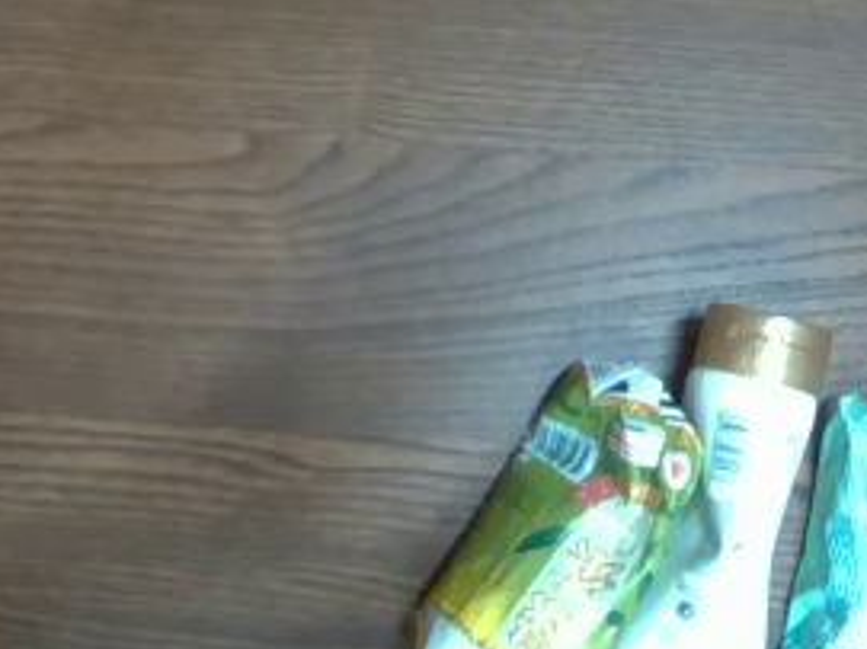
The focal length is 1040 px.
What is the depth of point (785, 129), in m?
0.45
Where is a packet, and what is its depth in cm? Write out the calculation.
Location: (539, 586)
Endpoints: (483, 505), (638, 600)
Apparent span = sqrt((638 - 483)^2 + (600 - 505)^2) = 182 px
True span ≈ 6.5 cm
Distance = focal length * true span / apparent span = 1040 * 6.5 / 182 = 37.1 cm
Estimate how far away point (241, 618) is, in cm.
39.9
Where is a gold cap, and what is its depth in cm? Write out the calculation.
Location: (753, 343)
Endpoints: (702, 332), (827, 362)
Apparent span = sqrt((827 - 702)^2 + (362 - 332)^2) = 129 px
True span ≈ 4.6 cm
Distance = focal length * true span / apparent span = 1040 * 4.6 / 129 = 37.1 cm
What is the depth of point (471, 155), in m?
0.44
